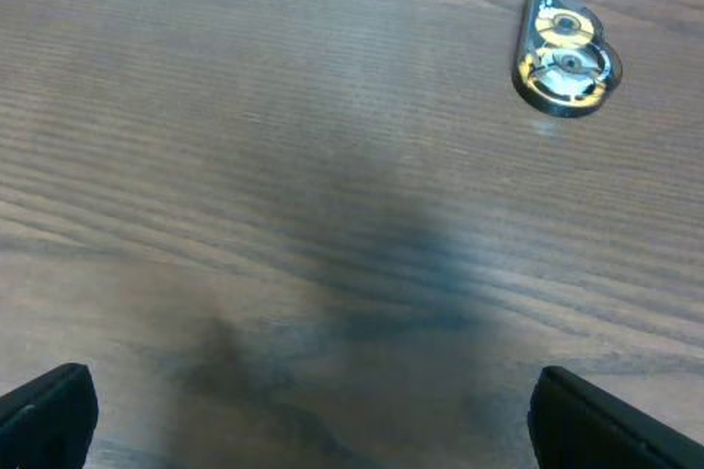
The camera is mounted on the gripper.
- How far should the jaws open to grab the tape roller? Give it in inches.
- 2.2 inches wide.
